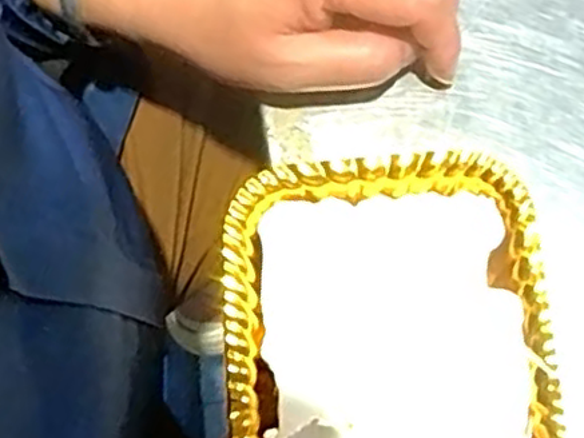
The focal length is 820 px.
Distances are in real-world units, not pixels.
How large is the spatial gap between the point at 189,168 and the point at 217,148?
1.9 cm

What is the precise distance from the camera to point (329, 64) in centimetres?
32.9

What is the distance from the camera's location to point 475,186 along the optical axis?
32.8 centimetres

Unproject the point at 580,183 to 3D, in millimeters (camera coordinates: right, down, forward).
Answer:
(121, -15, 346)

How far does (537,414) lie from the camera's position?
301 mm

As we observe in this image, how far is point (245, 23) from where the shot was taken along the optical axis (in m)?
0.320

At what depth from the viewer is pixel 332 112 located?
0.355 m

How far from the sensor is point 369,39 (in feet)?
1.080

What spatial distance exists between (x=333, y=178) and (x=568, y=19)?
0.434 ft

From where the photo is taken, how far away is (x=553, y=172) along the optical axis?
1.137 feet

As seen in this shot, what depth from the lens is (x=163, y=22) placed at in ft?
1.104

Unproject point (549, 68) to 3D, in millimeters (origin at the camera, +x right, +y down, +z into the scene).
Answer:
(112, -65, 359)

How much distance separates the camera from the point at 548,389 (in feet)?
0.994

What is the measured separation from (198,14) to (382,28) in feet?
0.241

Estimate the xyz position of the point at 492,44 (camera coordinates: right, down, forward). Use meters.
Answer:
(0.087, -0.076, 0.362)
